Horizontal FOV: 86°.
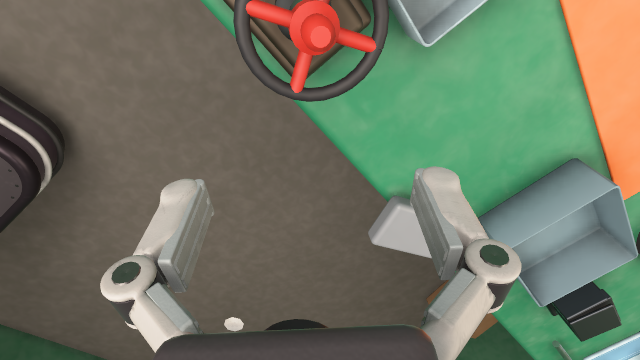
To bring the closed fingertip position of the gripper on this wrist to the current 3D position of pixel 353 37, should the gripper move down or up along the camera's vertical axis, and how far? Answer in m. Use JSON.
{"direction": "up", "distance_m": 0.096}

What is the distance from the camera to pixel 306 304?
1873 millimetres

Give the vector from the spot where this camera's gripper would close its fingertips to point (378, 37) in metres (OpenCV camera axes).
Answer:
(0.042, -0.097, 0.106)

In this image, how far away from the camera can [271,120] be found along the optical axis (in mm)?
1236

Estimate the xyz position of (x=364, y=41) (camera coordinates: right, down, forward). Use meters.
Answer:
(0.029, -0.091, 0.227)

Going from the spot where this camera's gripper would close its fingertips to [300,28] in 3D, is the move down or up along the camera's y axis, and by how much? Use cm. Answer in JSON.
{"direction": "up", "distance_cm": 9.5}

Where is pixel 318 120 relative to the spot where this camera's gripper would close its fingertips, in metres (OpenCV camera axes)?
(0.001, -0.074, 0.290)

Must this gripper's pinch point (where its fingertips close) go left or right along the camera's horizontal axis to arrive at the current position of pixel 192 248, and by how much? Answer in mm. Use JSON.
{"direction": "left", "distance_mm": 35}

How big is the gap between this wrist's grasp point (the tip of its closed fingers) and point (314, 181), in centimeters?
129.8

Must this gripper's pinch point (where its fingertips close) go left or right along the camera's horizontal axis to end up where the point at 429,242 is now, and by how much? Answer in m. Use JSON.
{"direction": "right", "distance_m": 0.036}

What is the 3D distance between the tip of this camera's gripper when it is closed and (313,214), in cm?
140.6

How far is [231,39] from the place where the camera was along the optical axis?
3.490ft

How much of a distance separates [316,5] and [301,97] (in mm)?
59

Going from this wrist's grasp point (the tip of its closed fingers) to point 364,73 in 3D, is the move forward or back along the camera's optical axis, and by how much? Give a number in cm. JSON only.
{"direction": "forward", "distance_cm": 11.8}

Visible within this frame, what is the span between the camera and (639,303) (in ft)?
2.643

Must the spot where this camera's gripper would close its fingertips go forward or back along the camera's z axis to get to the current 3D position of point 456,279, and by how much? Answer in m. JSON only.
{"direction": "back", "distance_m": 0.038}

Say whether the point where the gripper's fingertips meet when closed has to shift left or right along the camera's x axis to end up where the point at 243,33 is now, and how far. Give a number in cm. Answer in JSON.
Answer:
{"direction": "left", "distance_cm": 4.4}

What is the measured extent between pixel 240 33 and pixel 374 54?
88mm

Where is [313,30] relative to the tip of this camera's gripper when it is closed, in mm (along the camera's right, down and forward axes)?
(0, -88, 75)

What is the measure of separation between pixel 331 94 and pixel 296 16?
0.057 meters
